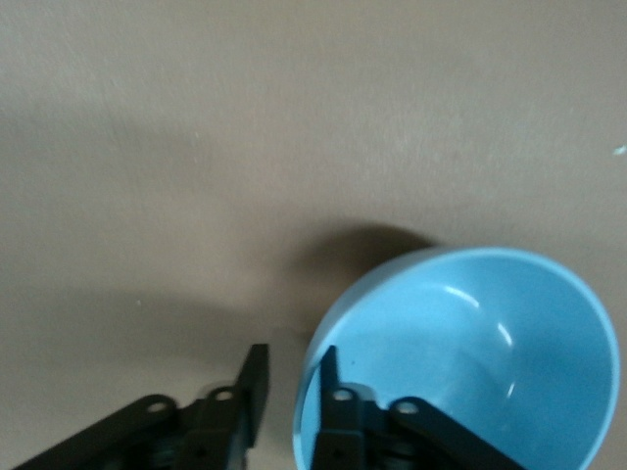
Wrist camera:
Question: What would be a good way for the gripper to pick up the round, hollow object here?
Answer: Gently pinch its rim

Question: Depth of pixel (337,108) from the viewer?
Answer: about 0.163 meters

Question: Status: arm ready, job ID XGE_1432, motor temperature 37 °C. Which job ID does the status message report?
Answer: XGE_1432

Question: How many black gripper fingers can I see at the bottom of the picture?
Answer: There are two black gripper fingers.

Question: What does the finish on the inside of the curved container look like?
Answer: Smooth and glossy, with bright reflections

Question: I'm checking: the blue bowl at (490,343) further than 0.4 meters from the camera? True or false?
Answer: false

